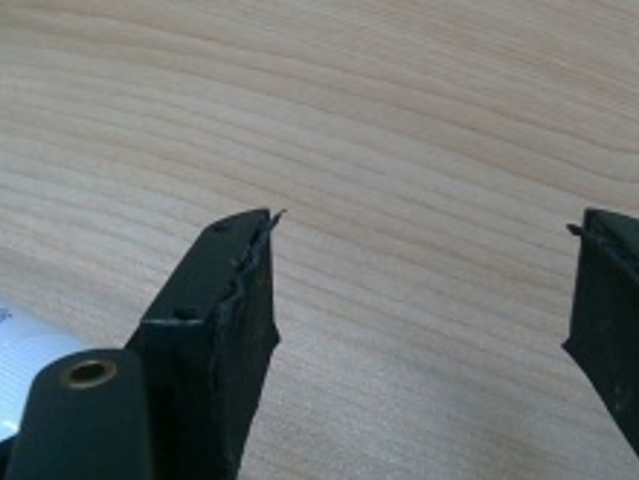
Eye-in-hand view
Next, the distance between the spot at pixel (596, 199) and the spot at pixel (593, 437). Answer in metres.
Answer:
Around 0.061 m
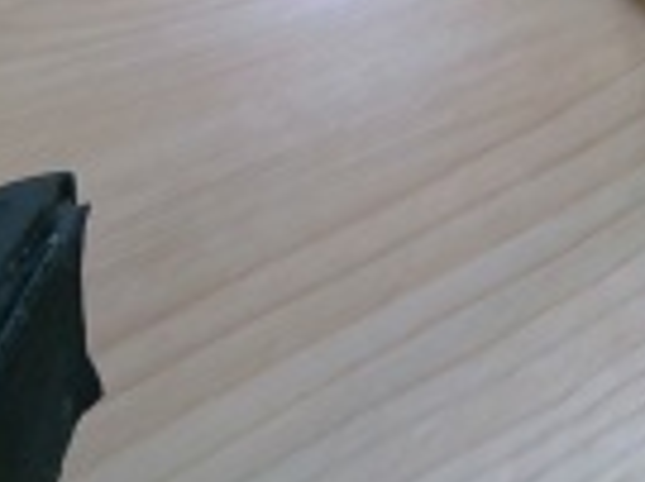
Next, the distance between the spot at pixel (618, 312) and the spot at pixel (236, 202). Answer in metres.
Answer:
Around 0.082 m
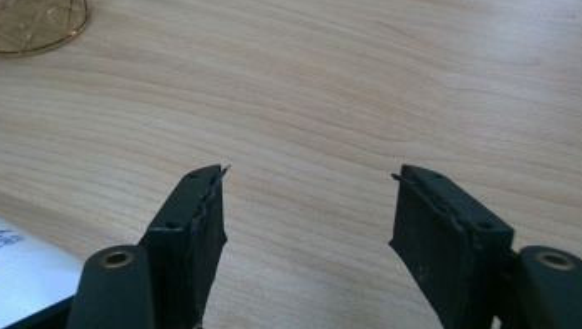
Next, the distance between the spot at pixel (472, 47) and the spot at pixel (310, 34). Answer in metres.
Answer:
Around 0.099 m
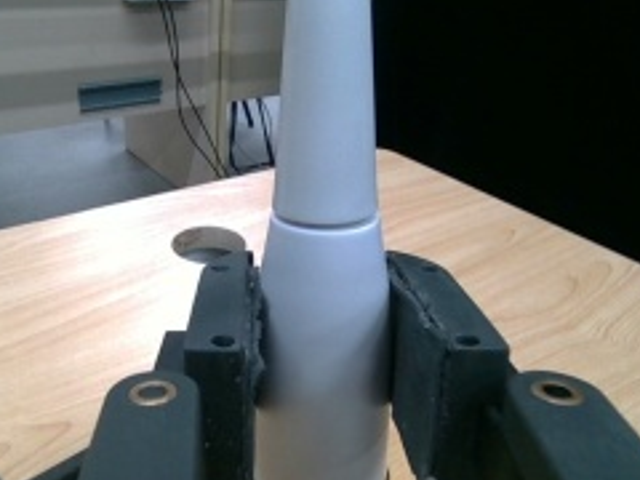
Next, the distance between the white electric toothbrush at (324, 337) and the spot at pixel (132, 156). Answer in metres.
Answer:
Around 1.928 m
